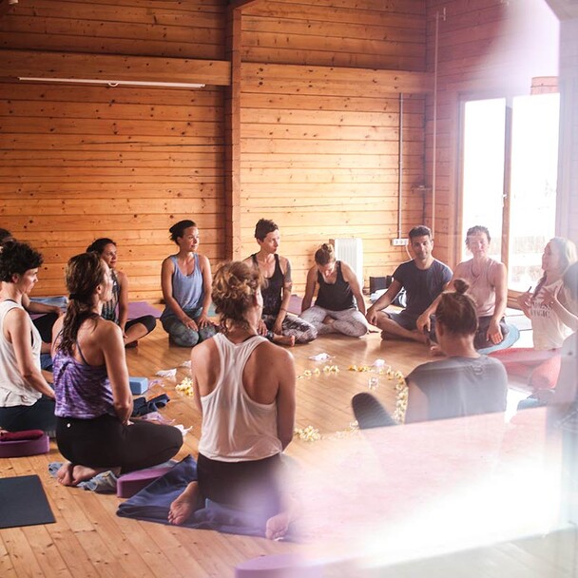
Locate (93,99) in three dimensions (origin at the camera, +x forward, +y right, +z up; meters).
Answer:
(7.41, -1.69, 1.64)

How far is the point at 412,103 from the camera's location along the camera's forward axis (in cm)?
871

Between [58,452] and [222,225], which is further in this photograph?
[222,225]

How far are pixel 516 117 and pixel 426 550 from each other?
643cm

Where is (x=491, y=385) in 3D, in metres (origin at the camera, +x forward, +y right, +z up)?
(2.30, 0.55, -0.26)

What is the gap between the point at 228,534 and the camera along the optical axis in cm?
269

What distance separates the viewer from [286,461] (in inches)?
112

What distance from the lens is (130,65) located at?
7.25 m

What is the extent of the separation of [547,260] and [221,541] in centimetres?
169

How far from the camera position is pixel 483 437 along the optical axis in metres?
2.21

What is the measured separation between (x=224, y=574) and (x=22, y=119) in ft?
18.6

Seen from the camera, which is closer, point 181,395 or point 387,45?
point 181,395

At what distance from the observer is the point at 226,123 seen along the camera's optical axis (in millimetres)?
7902

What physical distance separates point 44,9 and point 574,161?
6483mm

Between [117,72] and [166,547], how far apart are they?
17.7 ft

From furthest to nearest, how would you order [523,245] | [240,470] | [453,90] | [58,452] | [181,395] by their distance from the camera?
1. [453,90]
2. [523,245]
3. [181,395]
4. [58,452]
5. [240,470]

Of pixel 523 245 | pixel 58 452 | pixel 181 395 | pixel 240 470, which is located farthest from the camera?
pixel 523 245

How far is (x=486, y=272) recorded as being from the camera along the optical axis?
492cm

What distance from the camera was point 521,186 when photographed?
24.2 feet

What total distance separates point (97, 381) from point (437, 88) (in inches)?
244

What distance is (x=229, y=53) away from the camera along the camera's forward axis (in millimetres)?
7672

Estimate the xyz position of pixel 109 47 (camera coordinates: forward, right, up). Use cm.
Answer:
(736, -154, 208)

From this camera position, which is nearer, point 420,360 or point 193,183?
point 420,360
